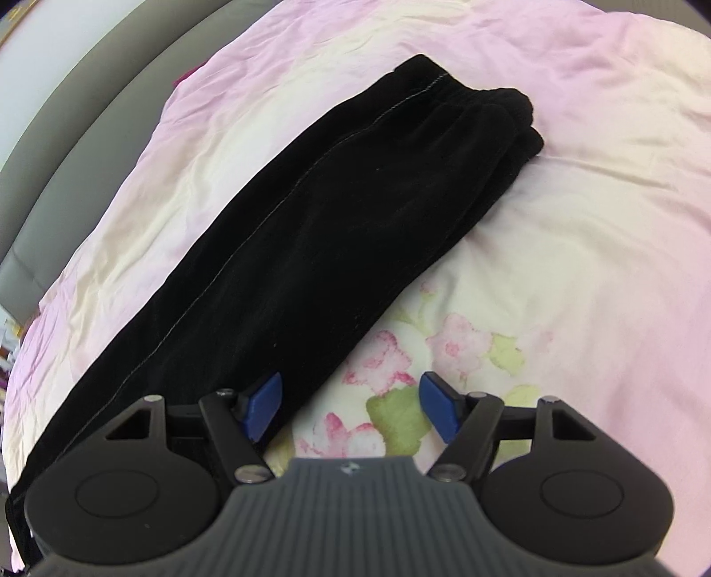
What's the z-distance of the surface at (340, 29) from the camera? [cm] 42.8cm
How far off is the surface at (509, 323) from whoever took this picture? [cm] 17.1cm
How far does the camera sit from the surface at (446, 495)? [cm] 4.9cm
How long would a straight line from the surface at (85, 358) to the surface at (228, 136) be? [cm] 42.0cm
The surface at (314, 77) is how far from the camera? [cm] 39.4cm
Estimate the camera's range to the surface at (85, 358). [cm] 39.5cm
